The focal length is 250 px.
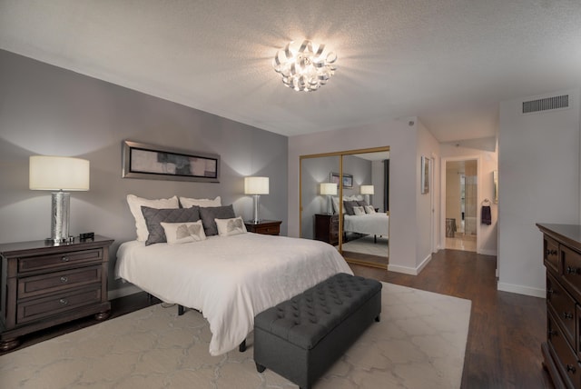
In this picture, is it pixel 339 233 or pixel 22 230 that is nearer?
pixel 22 230

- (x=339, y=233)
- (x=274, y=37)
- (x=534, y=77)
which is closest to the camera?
(x=274, y=37)

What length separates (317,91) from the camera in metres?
3.21

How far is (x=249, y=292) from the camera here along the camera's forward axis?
190 centimetres

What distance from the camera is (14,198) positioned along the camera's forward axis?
2412 millimetres

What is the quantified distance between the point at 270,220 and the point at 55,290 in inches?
127

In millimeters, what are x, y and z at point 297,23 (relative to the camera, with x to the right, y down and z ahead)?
(52, -1301, 1910)

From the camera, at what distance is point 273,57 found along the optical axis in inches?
95.2

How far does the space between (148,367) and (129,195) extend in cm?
202

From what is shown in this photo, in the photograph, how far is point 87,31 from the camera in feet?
6.75

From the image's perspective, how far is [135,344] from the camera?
208cm

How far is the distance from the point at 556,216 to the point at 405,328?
251 centimetres

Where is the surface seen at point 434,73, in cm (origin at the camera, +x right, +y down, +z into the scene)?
(152, -128, 266)

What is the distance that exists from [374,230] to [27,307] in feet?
15.0

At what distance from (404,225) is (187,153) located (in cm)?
363

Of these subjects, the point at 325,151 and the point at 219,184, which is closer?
the point at 219,184

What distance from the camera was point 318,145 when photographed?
527 centimetres

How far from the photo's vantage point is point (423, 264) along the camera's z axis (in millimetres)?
4453

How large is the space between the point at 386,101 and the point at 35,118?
4.04 metres

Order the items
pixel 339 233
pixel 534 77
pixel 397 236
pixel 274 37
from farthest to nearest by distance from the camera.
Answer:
1. pixel 339 233
2. pixel 397 236
3. pixel 534 77
4. pixel 274 37

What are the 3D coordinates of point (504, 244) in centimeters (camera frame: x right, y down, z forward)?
(289, 68, 340)

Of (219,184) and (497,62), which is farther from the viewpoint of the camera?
(219,184)

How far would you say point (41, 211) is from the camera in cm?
255
